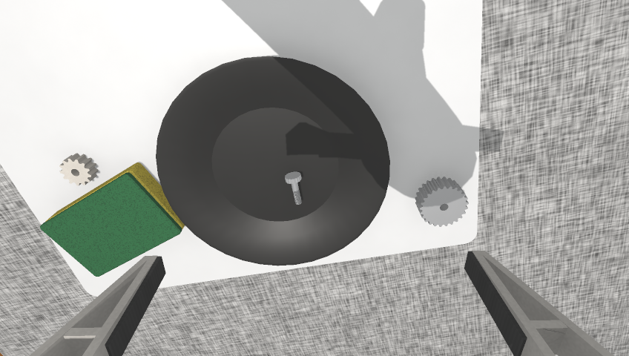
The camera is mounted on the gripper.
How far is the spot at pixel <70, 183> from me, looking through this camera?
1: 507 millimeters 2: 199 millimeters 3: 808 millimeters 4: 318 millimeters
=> 4: 318 millimeters
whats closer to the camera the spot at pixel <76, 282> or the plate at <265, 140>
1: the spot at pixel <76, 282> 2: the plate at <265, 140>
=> 2: the plate at <265, 140>
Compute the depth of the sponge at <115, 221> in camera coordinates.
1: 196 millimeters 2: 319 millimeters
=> 2: 319 millimeters
